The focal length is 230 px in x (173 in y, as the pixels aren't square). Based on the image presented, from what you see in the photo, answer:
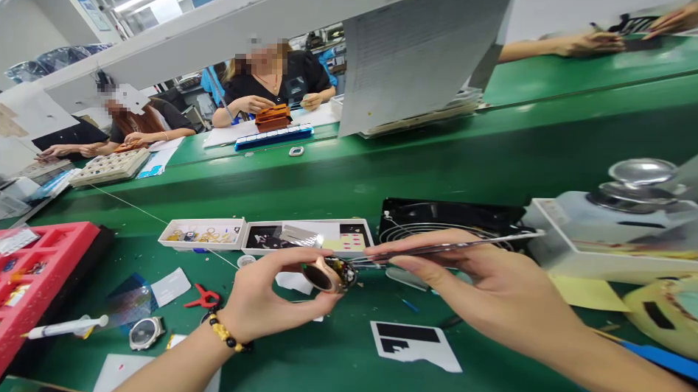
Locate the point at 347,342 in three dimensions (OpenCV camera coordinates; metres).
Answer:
(-0.004, 0.229, 0.314)

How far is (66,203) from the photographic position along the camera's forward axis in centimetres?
56.6

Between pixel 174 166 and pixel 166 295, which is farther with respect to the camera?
pixel 174 166

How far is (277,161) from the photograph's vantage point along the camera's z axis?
26.07 inches

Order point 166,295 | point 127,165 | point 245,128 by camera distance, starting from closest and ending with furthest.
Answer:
point 166,295, point 127,165, point 245,128

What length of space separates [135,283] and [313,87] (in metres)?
1.15

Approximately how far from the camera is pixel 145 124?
84.0cm

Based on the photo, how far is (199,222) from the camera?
42.2 cm

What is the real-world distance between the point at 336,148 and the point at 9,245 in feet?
2.70

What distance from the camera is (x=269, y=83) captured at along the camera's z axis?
929 mm

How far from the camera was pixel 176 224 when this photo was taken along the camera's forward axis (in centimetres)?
40.8

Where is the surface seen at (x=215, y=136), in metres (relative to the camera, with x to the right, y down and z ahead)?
(-0.504, -0.335, 0.837)

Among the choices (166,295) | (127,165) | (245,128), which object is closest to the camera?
(166,295)

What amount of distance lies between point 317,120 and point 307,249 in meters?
0.70

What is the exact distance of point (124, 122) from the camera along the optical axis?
0.83 meters

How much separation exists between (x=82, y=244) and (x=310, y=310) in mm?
429

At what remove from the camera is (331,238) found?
0.43 metres

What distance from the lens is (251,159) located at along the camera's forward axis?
2.213 feet

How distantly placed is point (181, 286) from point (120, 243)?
252mm

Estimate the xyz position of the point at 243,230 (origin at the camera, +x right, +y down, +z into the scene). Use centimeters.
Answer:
(-17.2, 8.4, 39.0)

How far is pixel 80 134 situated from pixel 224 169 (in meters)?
1.16
